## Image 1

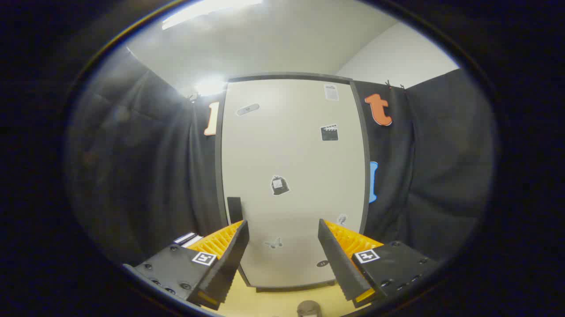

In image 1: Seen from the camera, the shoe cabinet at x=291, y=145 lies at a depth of 30.6 cm.
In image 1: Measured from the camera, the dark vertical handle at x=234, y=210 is 28.4 cm away.
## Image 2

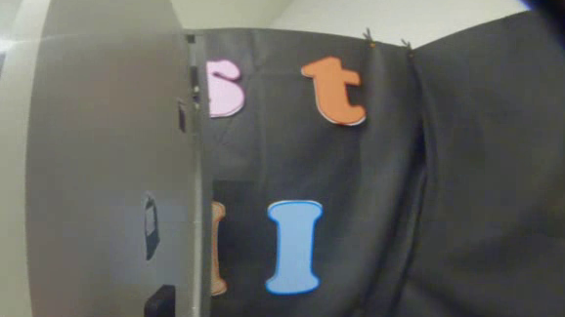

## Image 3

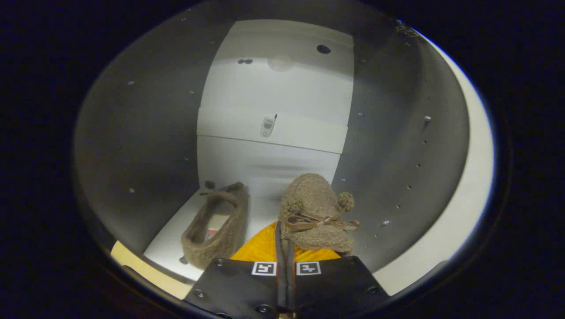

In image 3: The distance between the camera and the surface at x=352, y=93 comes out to 27.6 cm.
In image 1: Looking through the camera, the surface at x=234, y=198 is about 29.1 cm away.
